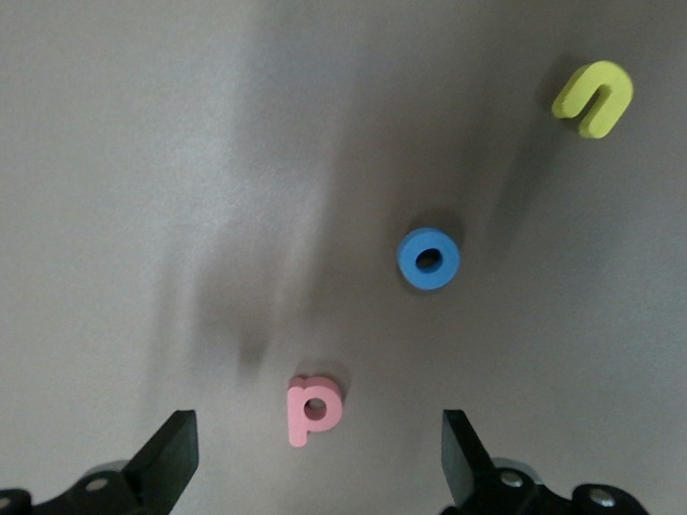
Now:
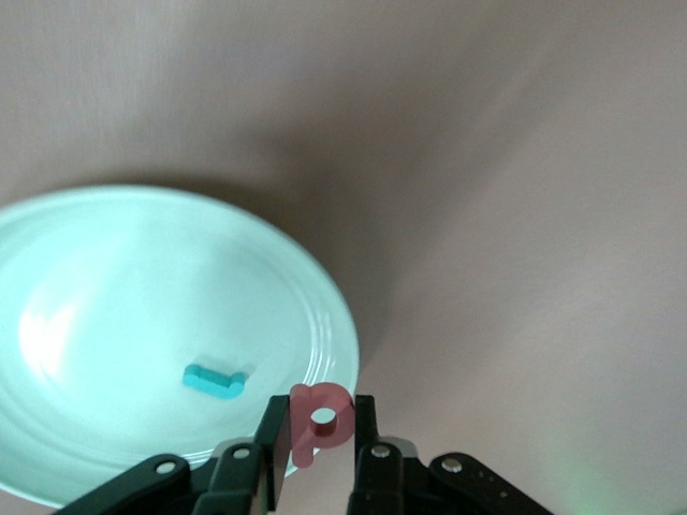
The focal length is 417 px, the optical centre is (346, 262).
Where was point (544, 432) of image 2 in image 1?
out of view
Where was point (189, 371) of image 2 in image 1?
out of view
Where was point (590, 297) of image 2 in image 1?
out of view
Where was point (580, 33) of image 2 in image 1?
[482, 390]
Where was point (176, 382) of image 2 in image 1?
out of view
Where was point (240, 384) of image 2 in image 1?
out of view
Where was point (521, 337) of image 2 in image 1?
out of view
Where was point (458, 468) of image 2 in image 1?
on the gripper
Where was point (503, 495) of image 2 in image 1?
on the gripper
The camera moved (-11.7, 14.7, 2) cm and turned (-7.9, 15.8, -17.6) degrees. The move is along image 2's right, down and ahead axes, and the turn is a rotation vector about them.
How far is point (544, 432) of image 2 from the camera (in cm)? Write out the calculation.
Same point in image 1: out of view, so can't triangulate
Depth by eye: about 31.5 cm
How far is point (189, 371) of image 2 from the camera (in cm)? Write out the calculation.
Same point in image 1: out of view, so can't triangulate
Depth by eye: about 21.7 cm
